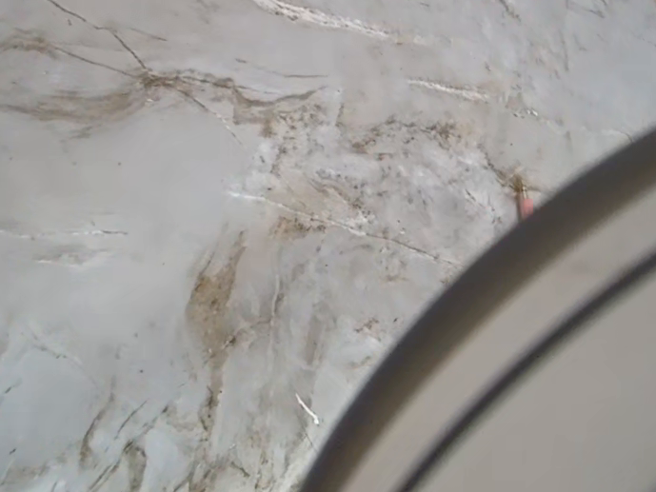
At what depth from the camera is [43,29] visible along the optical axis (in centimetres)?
34.4

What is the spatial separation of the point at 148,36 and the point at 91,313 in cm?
16.1

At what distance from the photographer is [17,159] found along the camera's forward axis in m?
0.319

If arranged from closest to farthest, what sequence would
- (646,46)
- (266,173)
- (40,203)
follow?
1. (40,203)
2. (266,173)
3. (646,46)

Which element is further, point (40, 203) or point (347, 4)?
point (347, 4)

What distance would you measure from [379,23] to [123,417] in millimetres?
300

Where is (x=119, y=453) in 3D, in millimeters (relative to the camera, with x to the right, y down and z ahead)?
(-99, 89, 301)

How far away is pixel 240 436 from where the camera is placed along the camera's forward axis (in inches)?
12.87

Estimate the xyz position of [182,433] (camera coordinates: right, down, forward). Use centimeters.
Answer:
(-7.3, 8.4, 31.6)

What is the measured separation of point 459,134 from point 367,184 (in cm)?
8.7

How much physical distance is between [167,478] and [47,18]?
243mm

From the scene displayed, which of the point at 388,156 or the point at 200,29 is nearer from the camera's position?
the point at 200,29

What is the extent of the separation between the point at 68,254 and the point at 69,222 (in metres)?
0.016

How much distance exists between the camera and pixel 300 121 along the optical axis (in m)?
0.398

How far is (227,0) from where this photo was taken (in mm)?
403

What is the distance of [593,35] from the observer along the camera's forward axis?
0.544m

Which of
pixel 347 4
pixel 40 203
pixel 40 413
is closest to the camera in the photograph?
pixel 40 413

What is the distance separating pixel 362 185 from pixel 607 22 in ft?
0.995

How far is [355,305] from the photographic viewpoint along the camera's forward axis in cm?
37.6

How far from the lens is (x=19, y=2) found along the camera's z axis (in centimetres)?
34.4

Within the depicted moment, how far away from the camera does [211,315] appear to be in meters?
0.338

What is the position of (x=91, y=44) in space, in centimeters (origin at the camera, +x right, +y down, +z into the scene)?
(-13.9, -11.0, 35.4)

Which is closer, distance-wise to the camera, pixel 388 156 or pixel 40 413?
pixel 40 413
